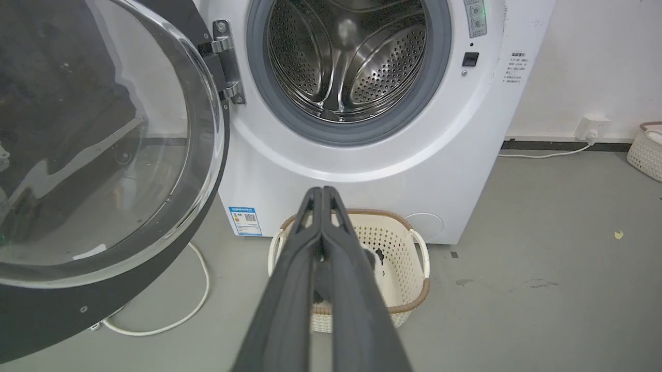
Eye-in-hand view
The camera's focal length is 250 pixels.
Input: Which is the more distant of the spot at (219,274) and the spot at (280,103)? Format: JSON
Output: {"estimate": "spot at (219,274)"}
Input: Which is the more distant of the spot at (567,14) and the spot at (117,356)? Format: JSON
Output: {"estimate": "spot at (567,14)"}
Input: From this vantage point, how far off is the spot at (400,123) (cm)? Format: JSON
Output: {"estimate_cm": 48.2}
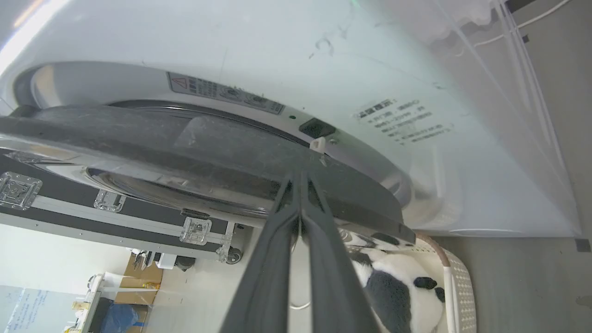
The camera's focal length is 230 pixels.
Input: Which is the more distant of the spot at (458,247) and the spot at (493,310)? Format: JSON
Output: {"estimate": "spot at (458,247)"}
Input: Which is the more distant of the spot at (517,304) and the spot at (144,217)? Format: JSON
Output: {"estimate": "spot at (144,217)"}
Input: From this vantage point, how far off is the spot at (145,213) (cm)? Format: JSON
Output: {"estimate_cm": 83.5}
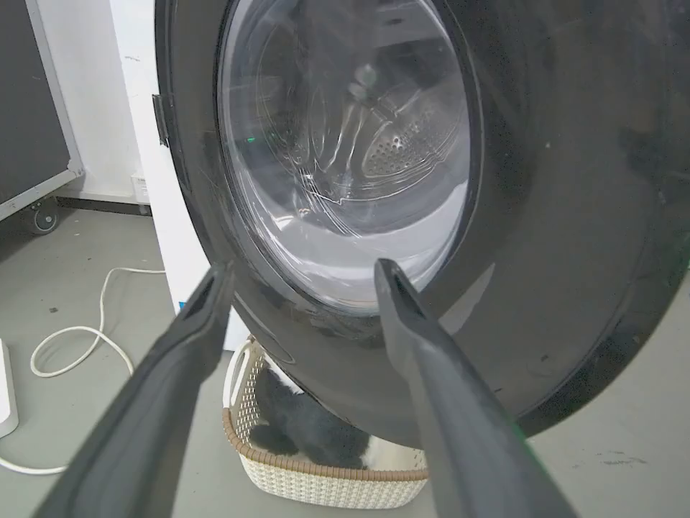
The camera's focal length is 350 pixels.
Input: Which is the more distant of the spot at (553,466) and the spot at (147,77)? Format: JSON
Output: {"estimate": "spot at (553,466)"}
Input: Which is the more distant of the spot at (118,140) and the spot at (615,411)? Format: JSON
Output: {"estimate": "spot at (118,140)"}
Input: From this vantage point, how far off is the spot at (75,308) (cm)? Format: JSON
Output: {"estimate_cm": 77.0}
